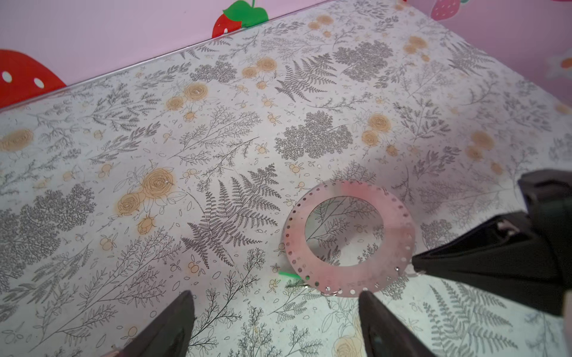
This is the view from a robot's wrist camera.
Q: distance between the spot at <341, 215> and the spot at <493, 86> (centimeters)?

45.2 cm.

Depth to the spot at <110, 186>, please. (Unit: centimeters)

27.1 cm.

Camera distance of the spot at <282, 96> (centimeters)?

36.3 cm.

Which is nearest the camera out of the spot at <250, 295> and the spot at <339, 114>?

The spot at <250, 295>.

